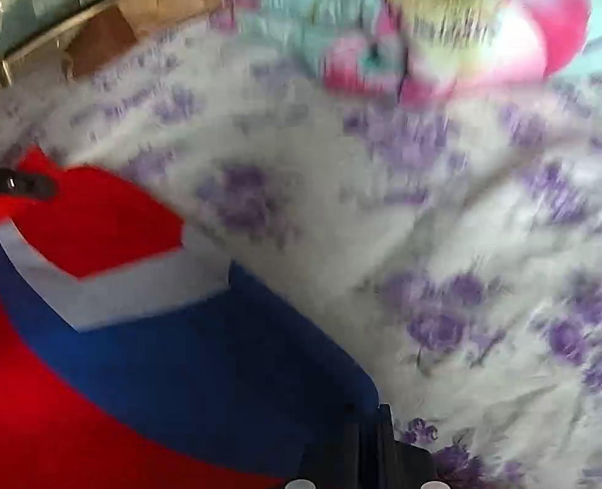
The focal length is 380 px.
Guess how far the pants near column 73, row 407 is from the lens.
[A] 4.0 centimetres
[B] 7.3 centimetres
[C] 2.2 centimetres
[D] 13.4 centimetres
D
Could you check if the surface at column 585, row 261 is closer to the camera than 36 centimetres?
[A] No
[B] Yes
B
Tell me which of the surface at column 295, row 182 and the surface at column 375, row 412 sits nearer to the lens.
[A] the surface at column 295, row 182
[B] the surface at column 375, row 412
B
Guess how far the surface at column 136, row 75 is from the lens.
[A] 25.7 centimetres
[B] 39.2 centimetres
B
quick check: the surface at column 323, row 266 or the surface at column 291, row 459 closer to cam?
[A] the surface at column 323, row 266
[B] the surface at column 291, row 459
B
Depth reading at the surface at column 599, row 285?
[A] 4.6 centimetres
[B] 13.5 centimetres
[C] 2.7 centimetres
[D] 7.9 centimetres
B
